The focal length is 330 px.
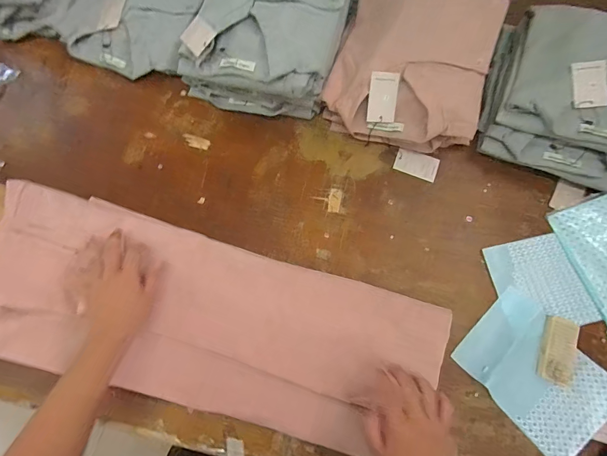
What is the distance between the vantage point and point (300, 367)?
1.783 ft

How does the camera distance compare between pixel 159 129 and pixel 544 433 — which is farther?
pixel 159 129

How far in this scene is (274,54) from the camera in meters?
0.523

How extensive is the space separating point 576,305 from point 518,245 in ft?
0.435

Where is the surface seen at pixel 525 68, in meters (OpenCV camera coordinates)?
(0.407, -0.291, 0.613)

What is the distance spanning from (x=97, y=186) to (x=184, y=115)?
0.670 feet

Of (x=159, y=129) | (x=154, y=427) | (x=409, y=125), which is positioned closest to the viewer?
(x=154, y=427)

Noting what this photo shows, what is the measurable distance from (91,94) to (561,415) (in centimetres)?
98.1

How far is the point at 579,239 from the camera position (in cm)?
59.4

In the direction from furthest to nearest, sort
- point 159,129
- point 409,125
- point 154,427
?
point 159,129
point 409,125
point 154,427

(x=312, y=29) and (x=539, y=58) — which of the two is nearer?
(x=312, y=29)

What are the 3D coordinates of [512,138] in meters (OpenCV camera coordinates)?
(0.370, -0.159, 0.592)

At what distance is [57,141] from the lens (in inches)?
24.10

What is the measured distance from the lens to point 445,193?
622mm

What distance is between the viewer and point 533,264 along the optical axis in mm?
589

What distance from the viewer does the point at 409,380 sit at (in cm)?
43.4

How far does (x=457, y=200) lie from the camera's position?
0.620 meters

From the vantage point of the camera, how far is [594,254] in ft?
1.920

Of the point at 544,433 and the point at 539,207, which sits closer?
the point at 544,433

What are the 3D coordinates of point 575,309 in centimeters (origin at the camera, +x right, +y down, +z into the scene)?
(46.3, 13.9, 57.0)

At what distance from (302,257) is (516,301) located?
368 millimetres

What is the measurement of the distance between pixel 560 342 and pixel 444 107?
1.385 feet

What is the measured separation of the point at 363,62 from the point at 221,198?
34.8cm
